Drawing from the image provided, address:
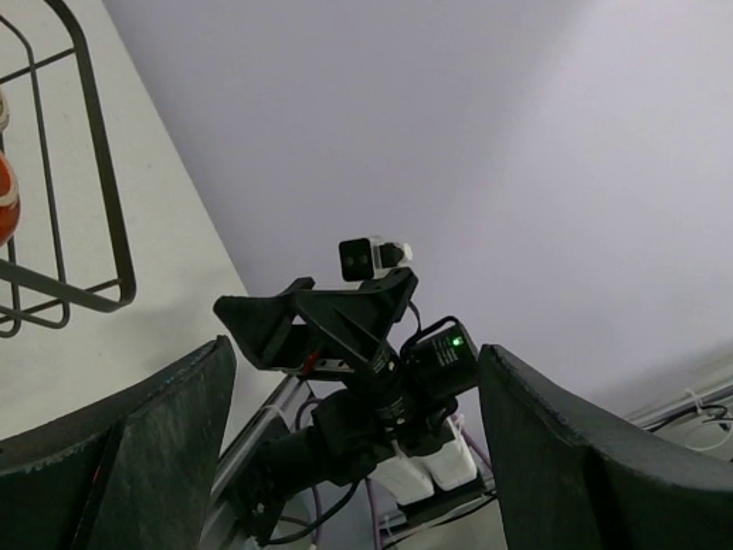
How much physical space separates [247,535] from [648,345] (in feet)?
2.181

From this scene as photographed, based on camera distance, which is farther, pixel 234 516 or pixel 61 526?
pixel 234 516

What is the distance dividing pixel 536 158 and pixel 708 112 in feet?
0.849

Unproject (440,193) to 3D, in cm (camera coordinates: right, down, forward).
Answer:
(11.3, -12.5, 85.1)

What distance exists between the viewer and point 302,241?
87.5 cm

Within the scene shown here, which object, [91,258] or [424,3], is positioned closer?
[91,258]

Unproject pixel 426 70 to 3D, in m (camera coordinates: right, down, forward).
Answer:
(0.089, -0.307, 0.834)

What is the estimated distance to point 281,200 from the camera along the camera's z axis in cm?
87.1

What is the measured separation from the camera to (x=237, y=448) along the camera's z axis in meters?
0.575

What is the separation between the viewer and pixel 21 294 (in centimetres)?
39.1

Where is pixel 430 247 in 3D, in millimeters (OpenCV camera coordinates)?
(99, -43, 861)

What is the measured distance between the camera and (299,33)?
84.4 centimetres

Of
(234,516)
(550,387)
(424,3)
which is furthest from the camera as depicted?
(424,3)

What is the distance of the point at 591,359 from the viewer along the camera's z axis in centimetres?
86.6

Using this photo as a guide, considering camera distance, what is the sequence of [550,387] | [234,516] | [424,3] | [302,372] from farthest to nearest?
[424,3] → [234,516] → [302,372] → [550,387]

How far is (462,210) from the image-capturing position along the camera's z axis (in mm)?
852

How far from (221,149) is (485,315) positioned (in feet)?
1.594

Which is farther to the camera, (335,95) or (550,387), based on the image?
(335,95)

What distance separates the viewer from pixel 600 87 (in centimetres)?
81.6

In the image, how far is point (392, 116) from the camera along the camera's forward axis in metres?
0.845

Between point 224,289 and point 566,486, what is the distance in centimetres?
71.4

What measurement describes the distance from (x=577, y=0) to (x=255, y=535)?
0.818 meters

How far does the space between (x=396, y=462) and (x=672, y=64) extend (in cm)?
69.4
